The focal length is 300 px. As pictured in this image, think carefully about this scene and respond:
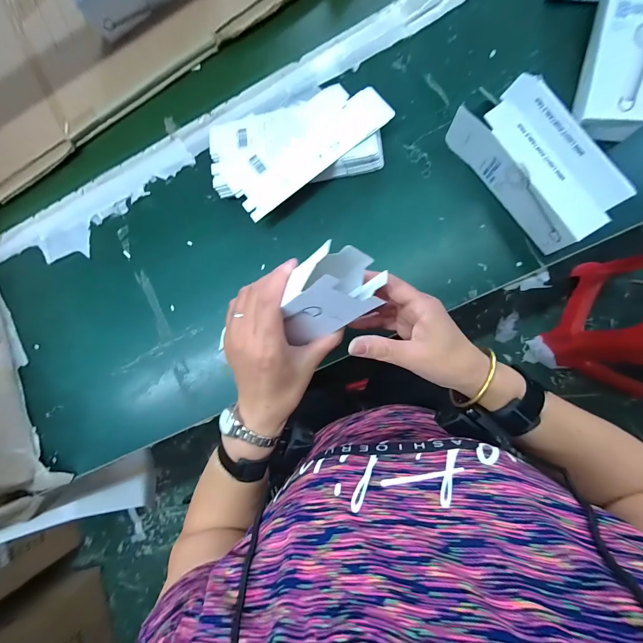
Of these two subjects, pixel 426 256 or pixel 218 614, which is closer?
pixel 218 614

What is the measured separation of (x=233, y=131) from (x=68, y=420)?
53.8 cm

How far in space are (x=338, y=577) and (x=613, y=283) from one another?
4.290ft

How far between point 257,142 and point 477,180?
314 mm

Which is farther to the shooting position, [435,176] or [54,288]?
[54,288]

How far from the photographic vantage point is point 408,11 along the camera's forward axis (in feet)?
1.440

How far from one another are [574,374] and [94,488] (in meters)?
1.528

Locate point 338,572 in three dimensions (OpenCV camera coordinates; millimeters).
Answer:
(10, 151, 180)

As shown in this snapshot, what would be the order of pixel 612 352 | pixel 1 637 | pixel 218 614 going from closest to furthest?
pixel 218 614
pixel 612 352
pixel 1 637

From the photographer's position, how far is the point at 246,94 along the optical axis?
478 millimetres

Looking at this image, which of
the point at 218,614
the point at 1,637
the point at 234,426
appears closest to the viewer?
the point at 218,614

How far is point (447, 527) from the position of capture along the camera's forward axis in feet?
0.620

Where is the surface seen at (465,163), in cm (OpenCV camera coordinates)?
(20.0, -21.9, 41.7)

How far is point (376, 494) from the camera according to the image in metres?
0.218

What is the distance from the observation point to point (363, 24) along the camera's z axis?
0.455 metres

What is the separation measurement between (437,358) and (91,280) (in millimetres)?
562

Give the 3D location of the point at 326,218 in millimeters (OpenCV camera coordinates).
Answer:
(8, -156, 453)

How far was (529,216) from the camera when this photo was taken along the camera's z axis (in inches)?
14.98

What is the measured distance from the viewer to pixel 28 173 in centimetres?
52.5

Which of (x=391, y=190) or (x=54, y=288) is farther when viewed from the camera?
(x=54, y=288)

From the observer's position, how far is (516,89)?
0.342 meters

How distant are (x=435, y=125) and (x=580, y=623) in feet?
1.666

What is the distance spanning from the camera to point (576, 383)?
1038 mm
